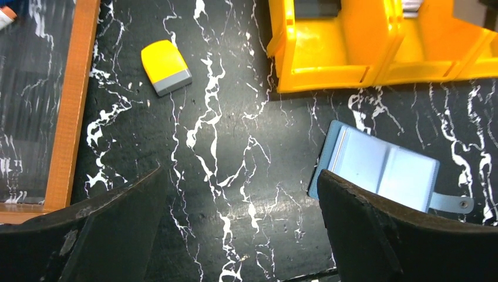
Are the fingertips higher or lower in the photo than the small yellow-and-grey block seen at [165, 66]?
Lower
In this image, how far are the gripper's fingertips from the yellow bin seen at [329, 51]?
About 0.257 m
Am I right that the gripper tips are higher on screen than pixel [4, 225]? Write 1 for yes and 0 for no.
1
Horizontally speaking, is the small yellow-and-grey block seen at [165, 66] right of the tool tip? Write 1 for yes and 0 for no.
0
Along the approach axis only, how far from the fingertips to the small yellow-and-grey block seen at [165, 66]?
About 0.159 m
